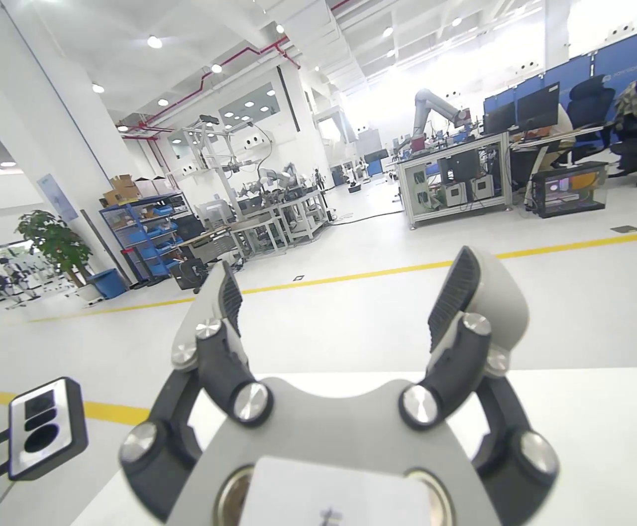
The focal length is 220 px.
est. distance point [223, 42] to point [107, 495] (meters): 6.8
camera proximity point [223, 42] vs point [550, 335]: point [550, 335]
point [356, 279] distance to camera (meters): 2.3
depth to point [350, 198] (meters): 6.7
